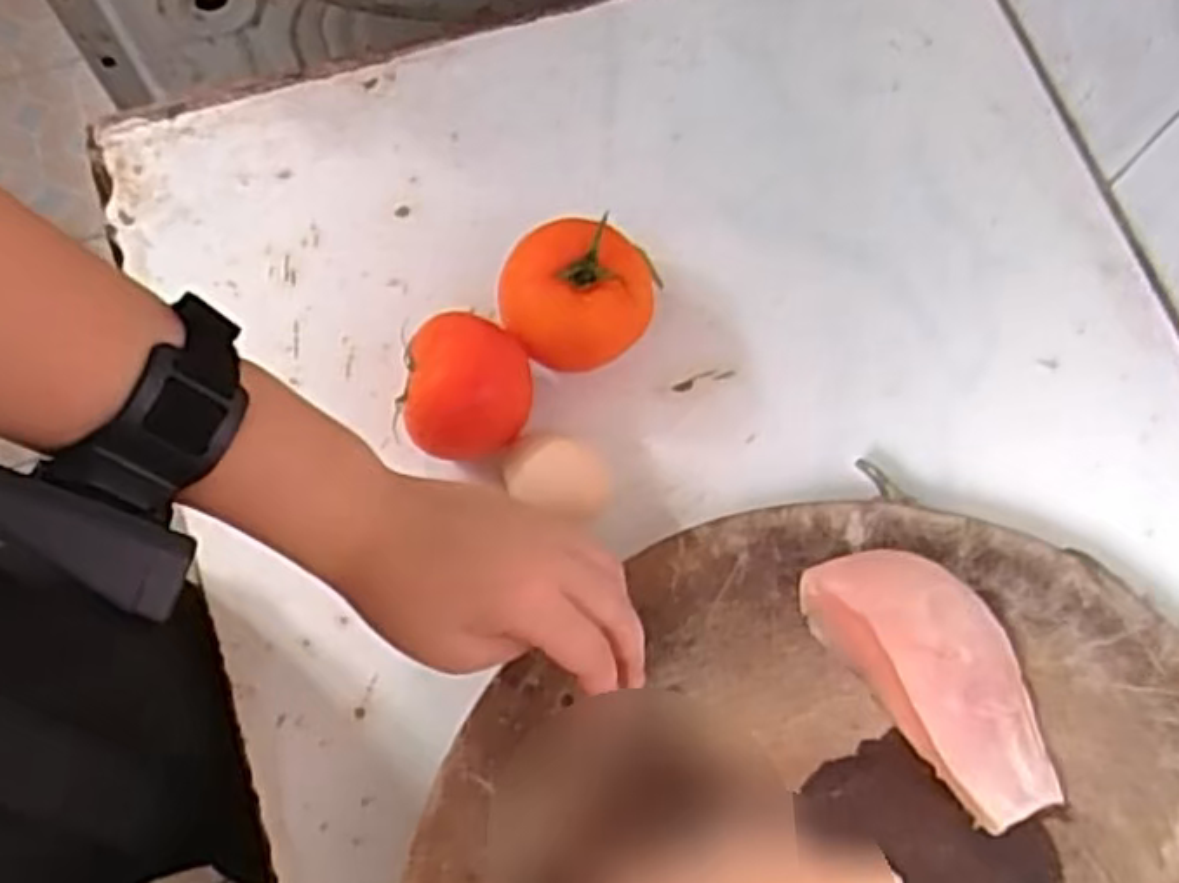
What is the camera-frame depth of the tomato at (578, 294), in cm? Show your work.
Edge pixels: (497, 286), (660, 286)
Physical size across the line of sight ~ 8.0 cm
Size in pixels = 660 - 497 = 163 px
Focal length ~ 1090 px
Distance = focal length * physical size / size in pixels = 1090 * 8.0 / 163 = 53.5 cm
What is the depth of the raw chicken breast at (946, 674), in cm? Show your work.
Edge pixels: (846, 556), (1060, 805)
Physical size across the line of sight ~ 13.9 cm
Size in pixels = sqrt((1060 - 846)**2 + (805 - 556)**2) = 328 px
Distance = focal length * physical size / size in pixels = 1090 * 13.9 / 328 = 46.2 cm
